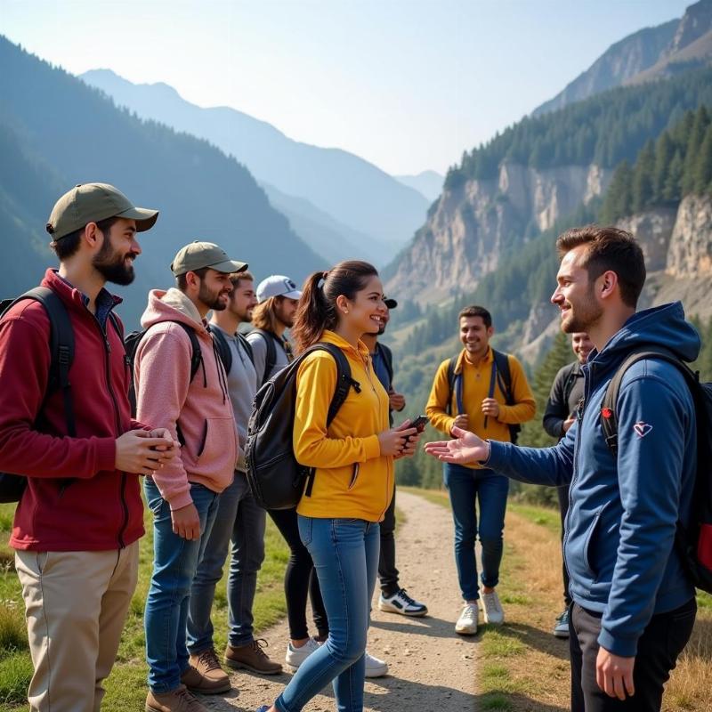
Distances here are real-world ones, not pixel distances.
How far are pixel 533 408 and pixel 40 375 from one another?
5.41 meters

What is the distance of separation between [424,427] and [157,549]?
2007 millimetres

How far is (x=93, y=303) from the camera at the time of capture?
3773mm

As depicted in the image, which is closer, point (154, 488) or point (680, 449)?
point (680, 449)

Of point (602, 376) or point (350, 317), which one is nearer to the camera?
point (602, 376)

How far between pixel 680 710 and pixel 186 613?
12.3 ft

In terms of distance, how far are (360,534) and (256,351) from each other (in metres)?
2.87

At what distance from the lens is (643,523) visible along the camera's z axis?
2781 millimetres

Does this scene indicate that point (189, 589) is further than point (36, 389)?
Yes

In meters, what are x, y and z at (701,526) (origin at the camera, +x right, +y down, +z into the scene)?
(1.46, 0.72, 2.92)

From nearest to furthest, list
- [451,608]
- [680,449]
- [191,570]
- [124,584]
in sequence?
[680,449], [124,584], [191,570], [451,608]

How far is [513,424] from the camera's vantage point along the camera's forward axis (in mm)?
7598

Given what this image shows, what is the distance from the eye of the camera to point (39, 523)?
336 centimetres

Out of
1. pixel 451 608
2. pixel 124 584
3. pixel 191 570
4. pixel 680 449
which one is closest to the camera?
pixel 680 449

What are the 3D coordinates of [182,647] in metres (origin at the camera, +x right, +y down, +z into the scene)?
(-1.29, 2.17, 5.15)

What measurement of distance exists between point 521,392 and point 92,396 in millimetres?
5050

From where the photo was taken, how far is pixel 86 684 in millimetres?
3428

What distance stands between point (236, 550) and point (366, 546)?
84.4 inches

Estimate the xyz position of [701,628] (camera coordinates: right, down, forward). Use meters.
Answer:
(3.48, 2.75, 6.97)

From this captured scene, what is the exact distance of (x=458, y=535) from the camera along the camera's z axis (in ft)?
24.0

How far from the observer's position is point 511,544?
40.0 ft

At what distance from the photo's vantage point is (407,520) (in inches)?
674

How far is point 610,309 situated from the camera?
3.24 meters
